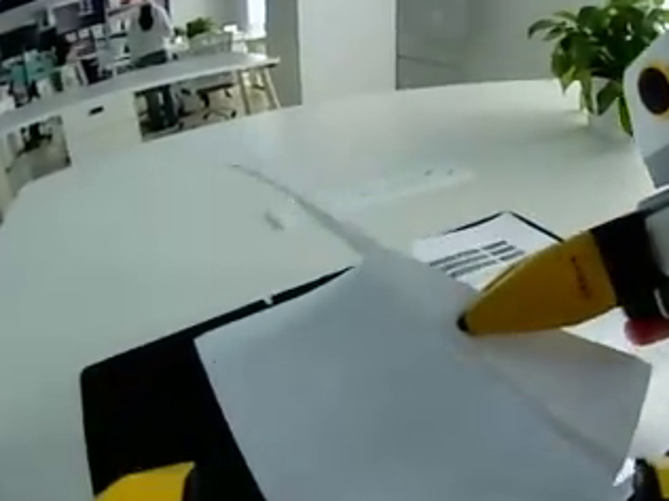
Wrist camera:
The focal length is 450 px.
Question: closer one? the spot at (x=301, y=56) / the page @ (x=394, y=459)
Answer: the page @ (x=394, y=459)

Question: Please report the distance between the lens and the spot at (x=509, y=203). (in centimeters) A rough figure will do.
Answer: approx. 52 cm

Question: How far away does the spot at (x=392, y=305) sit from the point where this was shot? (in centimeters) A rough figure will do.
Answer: approx. 36 cm

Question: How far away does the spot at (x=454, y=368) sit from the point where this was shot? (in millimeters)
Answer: approx. 293 mm

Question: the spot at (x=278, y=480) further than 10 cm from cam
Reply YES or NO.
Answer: YES

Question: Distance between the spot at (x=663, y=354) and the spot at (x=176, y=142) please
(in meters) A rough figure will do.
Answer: approx. 0.92 m

